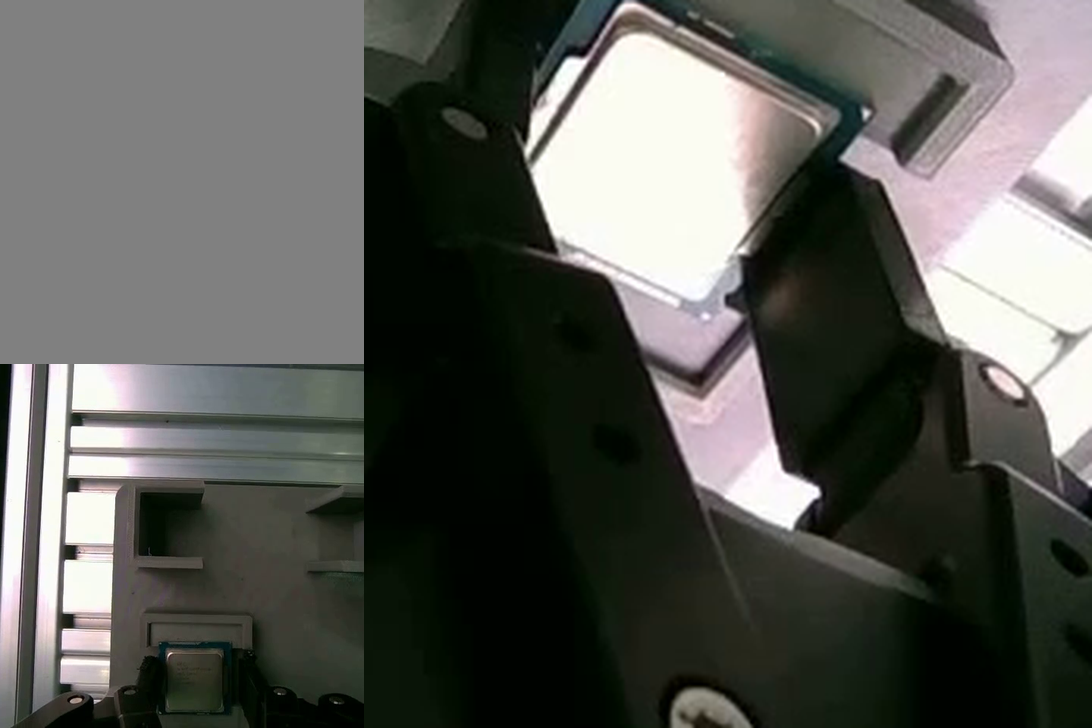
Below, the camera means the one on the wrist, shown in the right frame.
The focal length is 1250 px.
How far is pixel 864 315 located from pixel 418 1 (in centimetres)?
6.5

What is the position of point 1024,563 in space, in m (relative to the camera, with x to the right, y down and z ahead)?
(0.022, 0.014, 0.098)

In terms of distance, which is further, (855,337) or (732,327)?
(732,327)

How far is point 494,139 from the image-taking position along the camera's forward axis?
0.12 m

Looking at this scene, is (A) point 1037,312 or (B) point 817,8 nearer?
(B) point 817,8

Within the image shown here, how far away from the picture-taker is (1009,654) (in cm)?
9.0

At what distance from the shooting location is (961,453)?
115 mm

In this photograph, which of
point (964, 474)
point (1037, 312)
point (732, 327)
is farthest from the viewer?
point (1037, 312)

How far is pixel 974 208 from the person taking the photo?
172 mm

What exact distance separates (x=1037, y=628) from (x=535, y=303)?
42mm

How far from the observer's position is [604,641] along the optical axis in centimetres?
6.9

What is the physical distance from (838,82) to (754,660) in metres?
0.09

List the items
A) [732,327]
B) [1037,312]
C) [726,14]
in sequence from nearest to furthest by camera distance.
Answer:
1. [726,14]
2. [732,327]
3. [1037,312]

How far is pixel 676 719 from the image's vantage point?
0.224 feet

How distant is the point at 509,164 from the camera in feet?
0.38

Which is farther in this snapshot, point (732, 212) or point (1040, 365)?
point (1040, 365)

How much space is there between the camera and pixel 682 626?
0.07 meters

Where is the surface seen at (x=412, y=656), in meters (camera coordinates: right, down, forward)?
(-0.018, 0.017, 0.071)

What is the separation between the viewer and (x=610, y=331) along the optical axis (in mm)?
94

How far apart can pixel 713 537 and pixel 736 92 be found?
74 millimetres

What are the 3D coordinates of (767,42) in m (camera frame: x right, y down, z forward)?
(0.005, -0.037, 0.143)

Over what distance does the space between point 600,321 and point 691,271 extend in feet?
0.22

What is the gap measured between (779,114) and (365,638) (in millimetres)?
91
